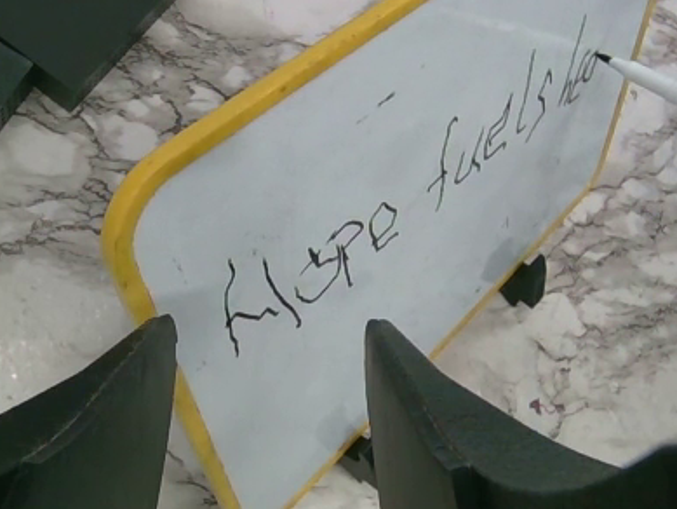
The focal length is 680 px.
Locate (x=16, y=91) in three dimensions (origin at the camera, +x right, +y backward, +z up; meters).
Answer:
(-0.144, -0.295, 0.073)

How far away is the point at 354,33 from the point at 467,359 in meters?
0.251

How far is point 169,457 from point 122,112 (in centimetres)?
16.9

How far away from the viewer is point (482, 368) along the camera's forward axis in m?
0.387

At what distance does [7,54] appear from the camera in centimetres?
29.3

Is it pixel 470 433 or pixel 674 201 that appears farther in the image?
pixel 674 201

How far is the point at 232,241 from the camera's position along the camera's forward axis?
0.570ft

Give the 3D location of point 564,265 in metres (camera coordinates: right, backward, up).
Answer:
(0.139, -0.429, -0.007)

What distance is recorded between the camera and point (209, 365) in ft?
0.638

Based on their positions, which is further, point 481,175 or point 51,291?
point 51,291

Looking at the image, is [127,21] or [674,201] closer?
[127,21]

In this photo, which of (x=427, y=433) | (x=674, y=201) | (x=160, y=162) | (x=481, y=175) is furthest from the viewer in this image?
(x=674, y=201)

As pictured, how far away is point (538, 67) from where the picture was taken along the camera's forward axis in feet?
0.888

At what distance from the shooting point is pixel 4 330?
28.9 centimetres

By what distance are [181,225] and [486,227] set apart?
7.42 inches

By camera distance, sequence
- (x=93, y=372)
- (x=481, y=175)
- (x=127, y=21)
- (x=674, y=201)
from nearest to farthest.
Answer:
(x=93, y=372) < (x=481, y=175) < (x=127, y=21) < (x=674, y=201)

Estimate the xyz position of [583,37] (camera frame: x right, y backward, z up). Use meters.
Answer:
(0.103, -0.290, 0.091)

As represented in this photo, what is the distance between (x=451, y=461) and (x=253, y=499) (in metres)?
0.212

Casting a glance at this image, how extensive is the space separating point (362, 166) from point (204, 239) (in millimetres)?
61

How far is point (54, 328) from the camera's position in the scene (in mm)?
298

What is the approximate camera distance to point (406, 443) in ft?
0.305

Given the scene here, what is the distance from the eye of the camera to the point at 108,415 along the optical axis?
0.096 meters
